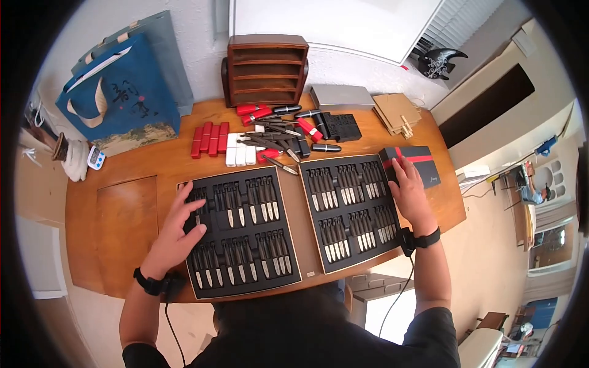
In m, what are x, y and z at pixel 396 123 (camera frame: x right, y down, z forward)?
(0.291, -0.210, 0.516)

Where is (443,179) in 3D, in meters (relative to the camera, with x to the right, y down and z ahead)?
(0.515, -0.037, 0.554)

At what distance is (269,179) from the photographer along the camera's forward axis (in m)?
0.39

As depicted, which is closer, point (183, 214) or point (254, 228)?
point (183, 214)

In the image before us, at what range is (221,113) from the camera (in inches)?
16.59

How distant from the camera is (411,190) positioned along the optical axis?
0.37 meters

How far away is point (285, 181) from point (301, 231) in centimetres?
11.2

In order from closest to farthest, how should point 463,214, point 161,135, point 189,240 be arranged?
point 189,240 < point 161,135 < point 463,214

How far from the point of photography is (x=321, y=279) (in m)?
0.37

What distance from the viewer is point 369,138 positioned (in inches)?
19.48

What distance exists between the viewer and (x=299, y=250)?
0.37 metres

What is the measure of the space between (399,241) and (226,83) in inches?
21.27

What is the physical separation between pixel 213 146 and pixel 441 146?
80.2cm

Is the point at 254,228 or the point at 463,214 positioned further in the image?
the point at 463,214

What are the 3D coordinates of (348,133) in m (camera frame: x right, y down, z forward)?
(0.115, -0.146, 0.465)

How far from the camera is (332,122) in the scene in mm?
456

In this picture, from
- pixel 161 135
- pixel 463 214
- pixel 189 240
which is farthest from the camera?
pixel 463 214

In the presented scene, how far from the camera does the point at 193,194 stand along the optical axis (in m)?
0.35

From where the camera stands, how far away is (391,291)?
666 millimetres

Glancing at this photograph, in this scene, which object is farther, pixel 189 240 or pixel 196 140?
pixel 196 140

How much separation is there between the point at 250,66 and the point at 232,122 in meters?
0.15

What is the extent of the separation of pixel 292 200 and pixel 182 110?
367 mm

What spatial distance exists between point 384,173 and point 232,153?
37.4 cm
